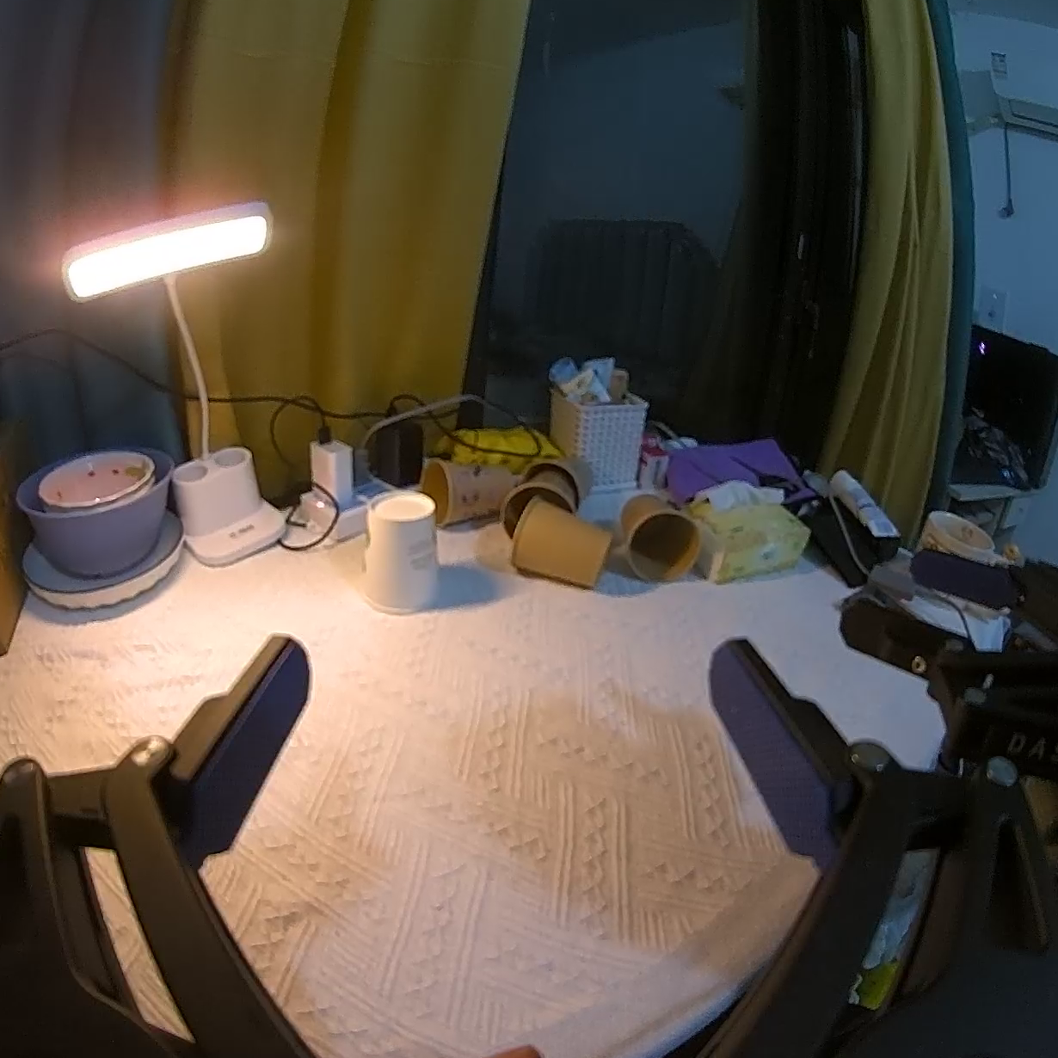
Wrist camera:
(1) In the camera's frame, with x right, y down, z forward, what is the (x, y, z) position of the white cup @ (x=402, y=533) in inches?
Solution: (-3.1, 0.9, 15.7)
